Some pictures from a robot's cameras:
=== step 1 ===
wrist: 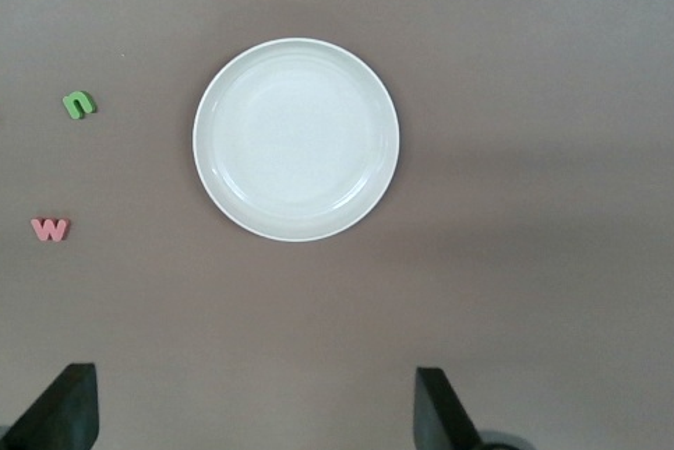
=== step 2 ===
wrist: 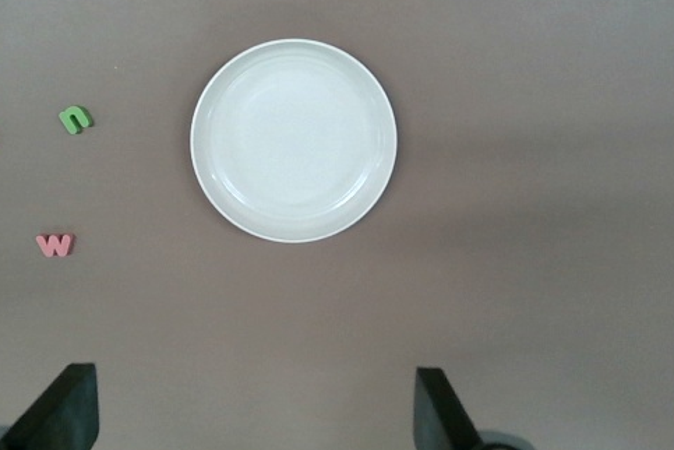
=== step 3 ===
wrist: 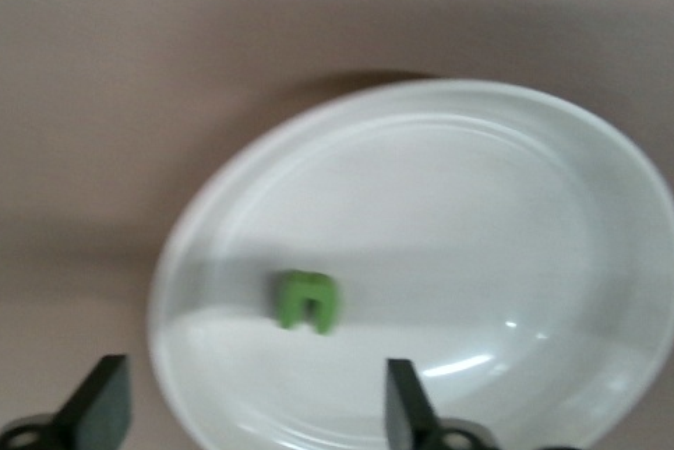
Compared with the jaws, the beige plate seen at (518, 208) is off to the right.
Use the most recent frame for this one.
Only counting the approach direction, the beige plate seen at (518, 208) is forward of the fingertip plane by 4 centimeters.
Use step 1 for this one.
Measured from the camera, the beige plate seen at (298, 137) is 54 centimeters away.
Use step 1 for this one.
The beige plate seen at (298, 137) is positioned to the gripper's right.
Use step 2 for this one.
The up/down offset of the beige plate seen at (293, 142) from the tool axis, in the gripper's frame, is 6 centimeters up.
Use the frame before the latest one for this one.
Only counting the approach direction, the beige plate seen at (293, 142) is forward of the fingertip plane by 38 centimeters.
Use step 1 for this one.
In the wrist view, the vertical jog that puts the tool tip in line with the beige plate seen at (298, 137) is 6 centimeters up.
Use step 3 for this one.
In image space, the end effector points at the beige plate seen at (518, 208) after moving up.
